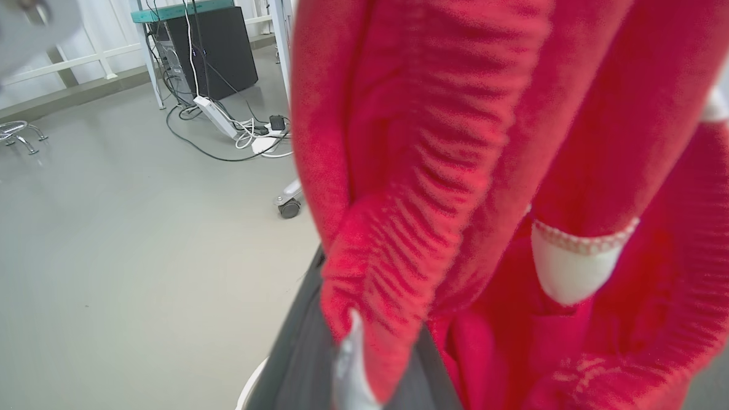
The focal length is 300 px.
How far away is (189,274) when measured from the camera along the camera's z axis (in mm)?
744

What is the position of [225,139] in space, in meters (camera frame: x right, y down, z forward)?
(-0.634, -0.295, 1.344)

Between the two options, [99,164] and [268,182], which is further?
[99,164]

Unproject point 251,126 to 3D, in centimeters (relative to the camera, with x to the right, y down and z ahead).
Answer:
(-52.0, -35.7, 136.3)

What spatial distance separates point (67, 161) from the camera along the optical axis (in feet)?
4.21

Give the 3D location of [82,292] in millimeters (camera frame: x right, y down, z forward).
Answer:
(-715, 221, 712)

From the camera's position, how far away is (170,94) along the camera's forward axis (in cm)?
178.9

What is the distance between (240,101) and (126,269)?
4.535ft

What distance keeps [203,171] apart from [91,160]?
2.050 ft

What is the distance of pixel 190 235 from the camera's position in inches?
33.81

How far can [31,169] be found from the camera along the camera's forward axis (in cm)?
126.0

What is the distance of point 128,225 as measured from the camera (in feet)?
2.99

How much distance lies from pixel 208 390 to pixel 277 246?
0.36 meters

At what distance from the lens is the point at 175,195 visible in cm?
101.9

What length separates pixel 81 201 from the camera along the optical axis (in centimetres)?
103.0

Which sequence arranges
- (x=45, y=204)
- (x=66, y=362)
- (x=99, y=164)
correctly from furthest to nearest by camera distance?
1. (x=99, y=164)
2. (x=45, y=204)
3. (x=66, y=362)

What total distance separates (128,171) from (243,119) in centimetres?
62.7

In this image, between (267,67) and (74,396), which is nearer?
(74,396)

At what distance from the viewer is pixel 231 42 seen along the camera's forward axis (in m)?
1.85

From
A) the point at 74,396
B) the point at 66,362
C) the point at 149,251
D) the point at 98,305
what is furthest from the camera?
the point at 149,251

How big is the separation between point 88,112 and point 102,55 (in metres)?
0.52

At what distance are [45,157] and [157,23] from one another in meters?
0.84
